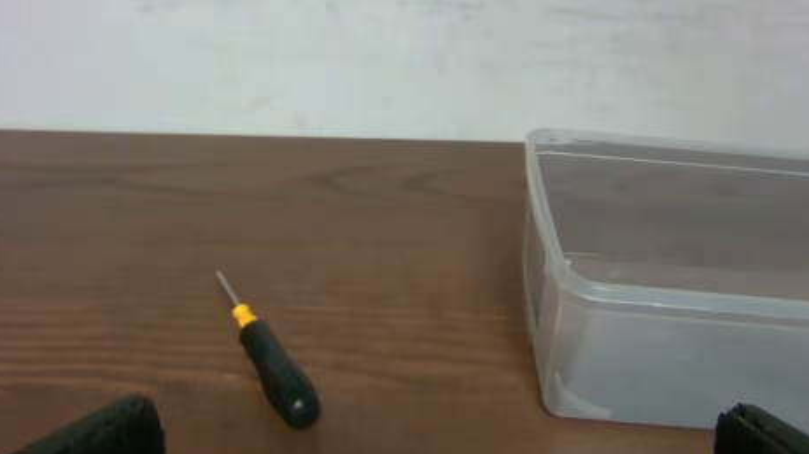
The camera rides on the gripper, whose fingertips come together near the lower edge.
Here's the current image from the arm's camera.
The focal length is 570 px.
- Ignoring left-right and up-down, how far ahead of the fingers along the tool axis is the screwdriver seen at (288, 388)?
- 0.157 metres
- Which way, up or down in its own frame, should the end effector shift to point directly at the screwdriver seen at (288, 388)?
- down
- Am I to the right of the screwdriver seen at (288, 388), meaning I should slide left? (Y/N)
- Y
